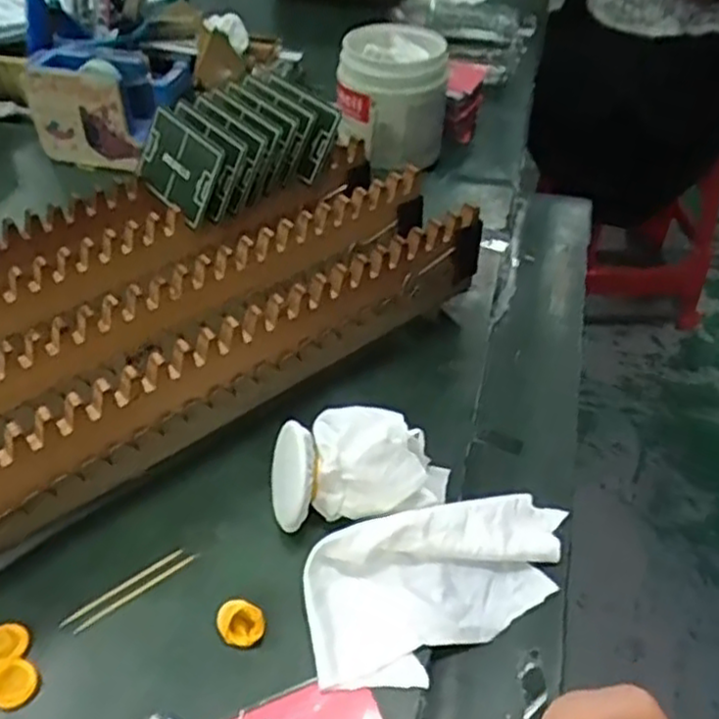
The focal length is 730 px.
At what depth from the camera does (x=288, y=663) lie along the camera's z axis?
0.325 meters

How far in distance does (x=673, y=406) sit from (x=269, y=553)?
1.221 m

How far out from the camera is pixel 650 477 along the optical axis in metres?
1.279

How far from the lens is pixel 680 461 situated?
51.48 inches

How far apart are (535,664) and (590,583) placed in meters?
0.877

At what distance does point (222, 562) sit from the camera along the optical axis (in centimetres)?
35.8

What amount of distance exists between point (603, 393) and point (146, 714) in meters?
1.263

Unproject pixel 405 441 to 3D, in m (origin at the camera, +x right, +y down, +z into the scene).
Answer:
(0.023, 0.042, 0.372)

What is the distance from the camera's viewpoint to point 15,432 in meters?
0.322

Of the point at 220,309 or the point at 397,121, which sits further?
the point at 397,121

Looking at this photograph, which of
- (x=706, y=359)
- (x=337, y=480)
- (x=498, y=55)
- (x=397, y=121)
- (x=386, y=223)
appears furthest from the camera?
(x=706, y=359)

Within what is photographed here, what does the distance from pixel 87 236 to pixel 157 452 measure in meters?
0.137

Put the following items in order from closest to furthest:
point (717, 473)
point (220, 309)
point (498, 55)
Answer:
point (220, 309) < point (498, 55) < point (717, 473)

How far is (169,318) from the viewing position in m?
0.410

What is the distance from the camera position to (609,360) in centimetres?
149.3

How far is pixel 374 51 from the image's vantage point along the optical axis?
1.933 feet

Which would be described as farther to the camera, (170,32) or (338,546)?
(170,32)

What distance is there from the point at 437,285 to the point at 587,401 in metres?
1.044

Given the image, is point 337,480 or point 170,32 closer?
point 337,480

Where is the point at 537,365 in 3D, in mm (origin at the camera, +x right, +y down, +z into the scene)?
(121, 4, 496)

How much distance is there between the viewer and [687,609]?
1.136m

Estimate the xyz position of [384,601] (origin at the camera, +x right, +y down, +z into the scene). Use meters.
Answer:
(0.012, 0.115, 0.346)

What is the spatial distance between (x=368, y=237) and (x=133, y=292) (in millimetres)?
159
